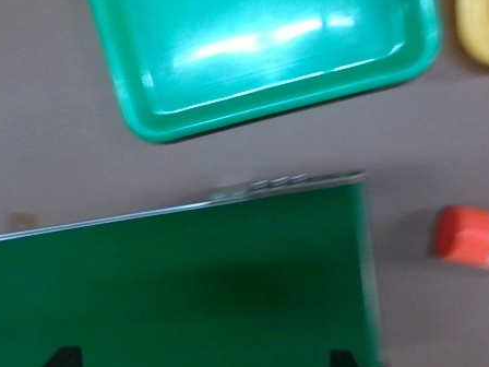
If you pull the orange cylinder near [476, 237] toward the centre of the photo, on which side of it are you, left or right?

Left.

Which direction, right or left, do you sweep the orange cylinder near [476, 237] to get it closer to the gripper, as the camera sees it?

Left.

